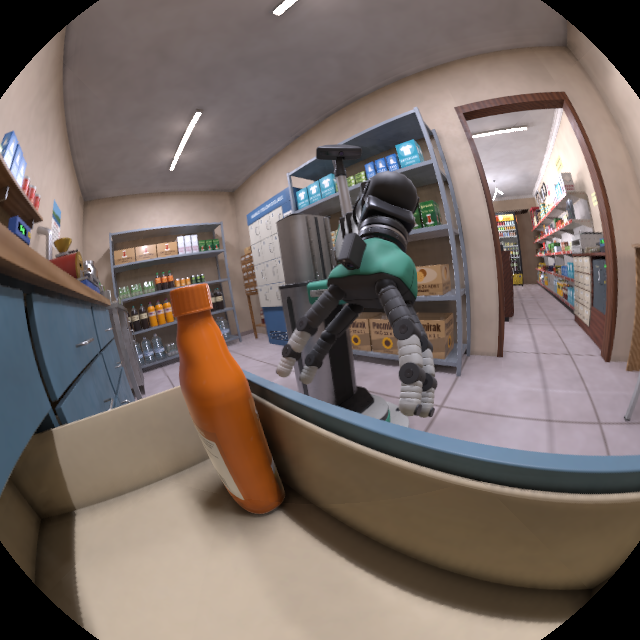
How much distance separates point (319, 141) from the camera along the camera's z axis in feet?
7.04

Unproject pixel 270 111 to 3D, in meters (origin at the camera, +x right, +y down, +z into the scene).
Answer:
(-0.514, -2.164, 1.714)

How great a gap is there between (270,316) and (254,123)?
7.815 ft

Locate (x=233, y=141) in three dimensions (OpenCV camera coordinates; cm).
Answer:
(-104.4, -215.4, 211.9)

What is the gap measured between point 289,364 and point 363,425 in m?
0.13

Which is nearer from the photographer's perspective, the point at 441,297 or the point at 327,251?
the point at 327,251

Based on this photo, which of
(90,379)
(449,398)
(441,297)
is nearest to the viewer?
(90,379)

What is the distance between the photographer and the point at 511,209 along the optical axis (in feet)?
15.42

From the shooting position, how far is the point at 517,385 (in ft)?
3.41

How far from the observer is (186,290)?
176 millimetres

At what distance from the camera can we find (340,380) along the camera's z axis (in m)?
1.08

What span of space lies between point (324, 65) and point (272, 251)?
2.07m

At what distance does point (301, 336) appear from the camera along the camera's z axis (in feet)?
0.82

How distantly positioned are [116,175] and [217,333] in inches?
137.95

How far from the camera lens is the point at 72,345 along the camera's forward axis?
0.933 ft

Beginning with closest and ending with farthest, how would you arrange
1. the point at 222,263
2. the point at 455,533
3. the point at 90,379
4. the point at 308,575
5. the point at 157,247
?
1. the point at 455,533
2. the point at 308,575
3. the point at 90,379
4. the point at 157,247
5. the point at 222,263

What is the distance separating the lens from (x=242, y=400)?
182 mm

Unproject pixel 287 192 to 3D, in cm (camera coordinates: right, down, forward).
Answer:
(-33.9, -132.9, 218.1)

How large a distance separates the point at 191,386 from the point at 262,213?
2796 mm

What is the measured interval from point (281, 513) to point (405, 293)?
0.27 metres

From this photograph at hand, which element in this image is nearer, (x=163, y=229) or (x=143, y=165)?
(x=143, y=165)

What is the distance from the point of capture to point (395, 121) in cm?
120.4

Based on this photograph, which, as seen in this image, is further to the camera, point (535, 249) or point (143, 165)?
point (535, 249)
